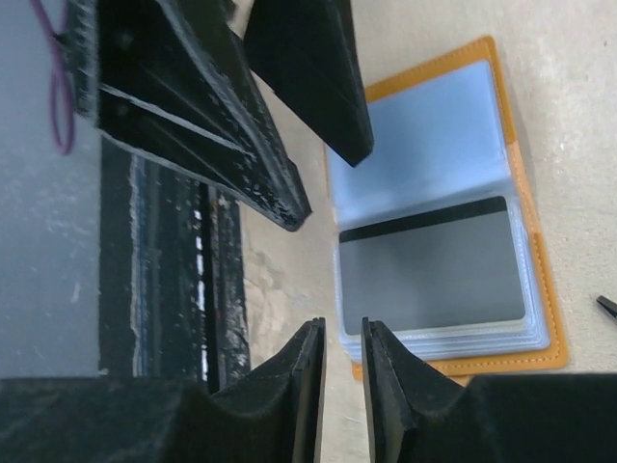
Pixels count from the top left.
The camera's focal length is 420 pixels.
The camera's distance to the spot at pixel (324, 50) comes out to 16.6 cm.
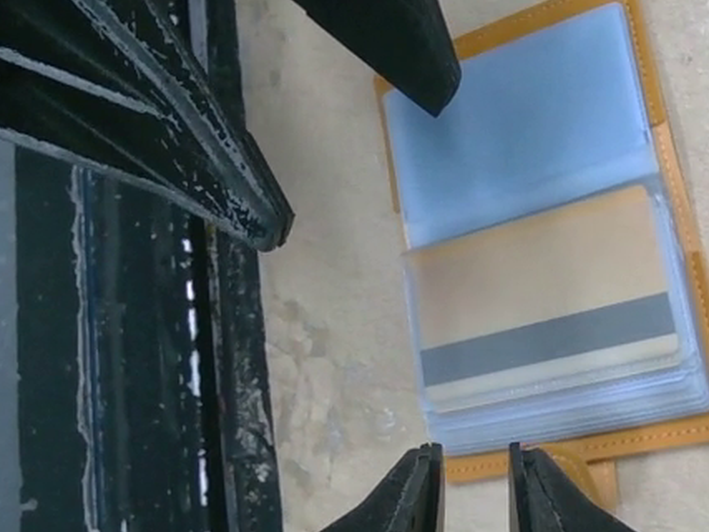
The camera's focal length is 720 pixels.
The camera's distance to the spot at pixel (565, 73) comes out to 23.7 cm.
